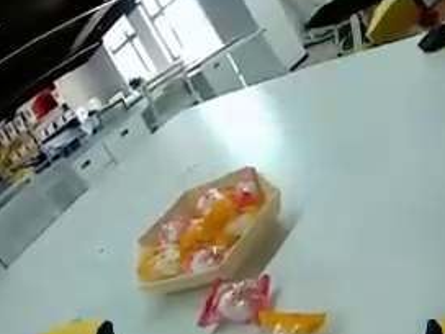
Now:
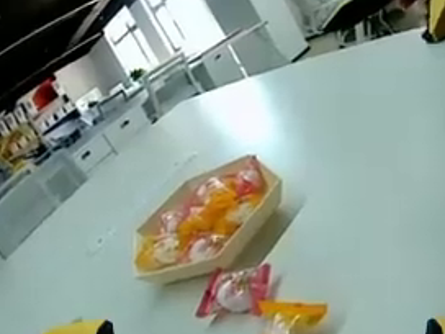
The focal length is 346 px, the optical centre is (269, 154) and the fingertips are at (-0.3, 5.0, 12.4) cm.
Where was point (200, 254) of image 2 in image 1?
[201, 265]
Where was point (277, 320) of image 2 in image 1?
[277, 329]
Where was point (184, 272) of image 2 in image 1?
[185, 283]
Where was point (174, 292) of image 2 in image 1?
[175, 302]
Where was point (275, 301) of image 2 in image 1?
[275, 312]
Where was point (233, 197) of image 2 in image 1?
[232, 208]
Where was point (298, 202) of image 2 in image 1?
[296, 212]
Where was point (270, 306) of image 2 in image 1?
[270, 317]
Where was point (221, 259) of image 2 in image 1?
[222, 270]
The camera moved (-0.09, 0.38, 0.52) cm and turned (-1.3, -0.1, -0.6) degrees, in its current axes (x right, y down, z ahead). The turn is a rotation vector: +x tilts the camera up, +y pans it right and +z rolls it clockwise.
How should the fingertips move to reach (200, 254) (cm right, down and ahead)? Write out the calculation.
In image 1: (201, 265)
Lens distortion: small
With the camera's turn undone = (201, 265) rotated by (1.3, 0.1, 0.6) degrees = (201, 256)
Disparity in y = 256 - 254 = 2 px, too small to triangulate
Depth ≈ 33.6 cm
Right of the camera ≈ -7.0 cm
Down from the camera ≈ 10.1 cm
From the fingertips = (right, down, depth) - fingertips = (-7.0, 10.1, 33.6) - (-0.3, 5.0, 12.4) = (-6.7, 5.1, 21.2) cm
If I closed now, would that point be between the fingertips? no
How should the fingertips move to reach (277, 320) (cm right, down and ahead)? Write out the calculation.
In image 1: (277, 329)
Lens distortion: too large to triangulate
Depth ≈ 21.9 cm
Right of the camera ≈ 0.5 cm
Down from the camera ≈ 11.4 cm
From the fingertips = (right, down, depth) - fingertips = (0.5, 11.4, 21.9) - (-0.3, 5.0, 12.4) = (0.8, 6.4, 9.5) cm
If I closed now, would that point be between the fingertips? no
